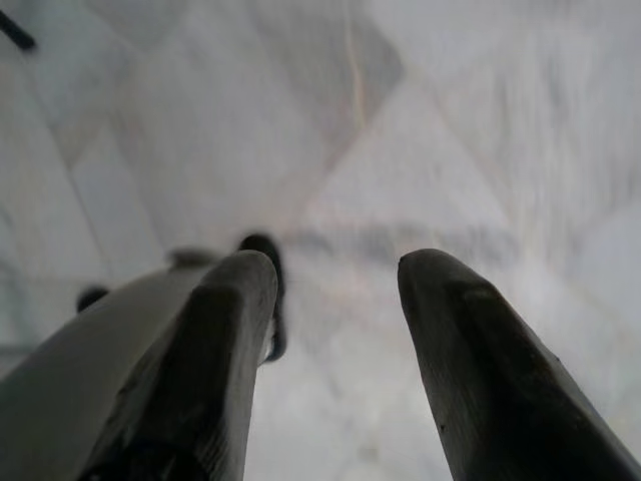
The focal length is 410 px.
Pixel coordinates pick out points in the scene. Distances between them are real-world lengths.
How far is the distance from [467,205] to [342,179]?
201 mm

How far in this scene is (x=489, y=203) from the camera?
63.3cm

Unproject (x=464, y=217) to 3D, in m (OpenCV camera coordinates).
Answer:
(0.227, -0.030, 0.634)

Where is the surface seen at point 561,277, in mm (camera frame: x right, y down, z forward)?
(389, 64, 646)

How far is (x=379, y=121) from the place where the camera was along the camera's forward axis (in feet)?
2.032

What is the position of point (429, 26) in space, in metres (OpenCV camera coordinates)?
(0.167, -0.321, 0.612)

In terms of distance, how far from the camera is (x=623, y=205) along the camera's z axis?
640 mm

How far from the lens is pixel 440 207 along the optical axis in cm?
63.1

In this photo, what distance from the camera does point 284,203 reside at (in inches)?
24.71

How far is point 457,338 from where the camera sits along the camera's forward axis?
0.217ft

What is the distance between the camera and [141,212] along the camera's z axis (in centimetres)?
63.2

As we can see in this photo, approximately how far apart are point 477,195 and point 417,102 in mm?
172

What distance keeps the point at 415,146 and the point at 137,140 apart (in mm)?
428

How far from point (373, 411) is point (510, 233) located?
14.20 inches

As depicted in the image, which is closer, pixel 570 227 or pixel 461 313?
pixel 461 313

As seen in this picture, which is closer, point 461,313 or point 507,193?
point 461,313

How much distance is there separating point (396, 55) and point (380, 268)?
0.327m

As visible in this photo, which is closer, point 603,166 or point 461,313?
point 461,313

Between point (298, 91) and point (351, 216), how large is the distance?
207 mm

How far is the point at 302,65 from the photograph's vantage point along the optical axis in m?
0.613

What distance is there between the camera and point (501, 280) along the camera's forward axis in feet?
2.111
